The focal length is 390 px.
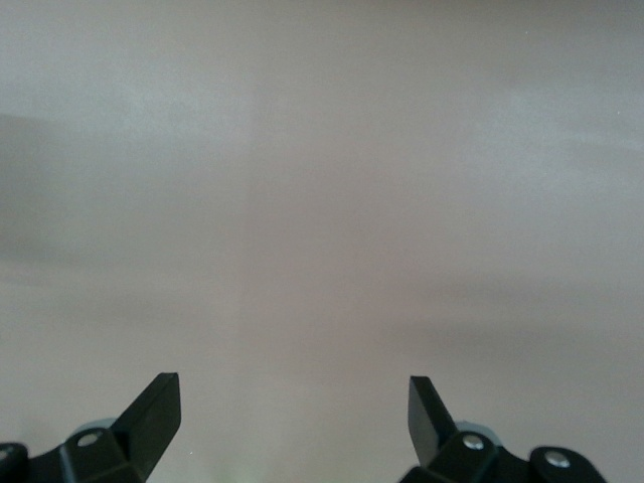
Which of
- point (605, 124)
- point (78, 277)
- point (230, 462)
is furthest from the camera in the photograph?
point (230, 462)

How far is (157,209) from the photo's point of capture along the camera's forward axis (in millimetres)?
578

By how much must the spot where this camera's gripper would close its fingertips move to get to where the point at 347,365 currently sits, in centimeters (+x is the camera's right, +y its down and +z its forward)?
(4.7, 13.3, 44.7)

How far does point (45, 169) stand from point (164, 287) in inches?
9.67

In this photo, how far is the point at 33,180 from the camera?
0.58 metres

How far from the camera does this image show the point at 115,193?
1.890 feet

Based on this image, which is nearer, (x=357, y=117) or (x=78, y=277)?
(x=357, y=117)

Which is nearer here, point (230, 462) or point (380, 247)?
point (380, 247)

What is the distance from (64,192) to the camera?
0.58 m

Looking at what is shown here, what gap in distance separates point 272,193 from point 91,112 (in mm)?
287

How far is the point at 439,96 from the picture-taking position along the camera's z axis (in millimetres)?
542

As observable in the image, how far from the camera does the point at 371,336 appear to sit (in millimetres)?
602

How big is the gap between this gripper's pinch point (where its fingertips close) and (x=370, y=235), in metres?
0.43

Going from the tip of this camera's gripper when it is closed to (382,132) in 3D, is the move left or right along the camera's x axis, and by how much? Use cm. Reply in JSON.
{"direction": "right", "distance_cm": 9.4}

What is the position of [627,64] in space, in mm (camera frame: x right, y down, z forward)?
(415, -244, 529)

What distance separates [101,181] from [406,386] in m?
0.56

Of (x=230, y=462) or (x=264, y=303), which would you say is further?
(x=230, y=462)

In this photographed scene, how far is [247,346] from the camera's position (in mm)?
610

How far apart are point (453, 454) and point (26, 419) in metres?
0.79

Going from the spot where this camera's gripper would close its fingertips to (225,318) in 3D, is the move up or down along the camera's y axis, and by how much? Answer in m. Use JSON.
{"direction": "down", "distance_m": 0.057}

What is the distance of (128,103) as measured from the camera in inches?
21.85

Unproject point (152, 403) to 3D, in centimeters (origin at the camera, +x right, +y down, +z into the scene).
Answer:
(-5.6, 5.2, 12.6)

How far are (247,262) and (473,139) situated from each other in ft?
1.23

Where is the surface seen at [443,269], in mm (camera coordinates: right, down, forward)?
(177, 39, 582)

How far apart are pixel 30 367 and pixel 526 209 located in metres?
0.81

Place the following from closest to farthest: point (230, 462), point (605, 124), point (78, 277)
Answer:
point (605, 124)
point (78, 277)
point (230, 462)

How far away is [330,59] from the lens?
0.54 meters
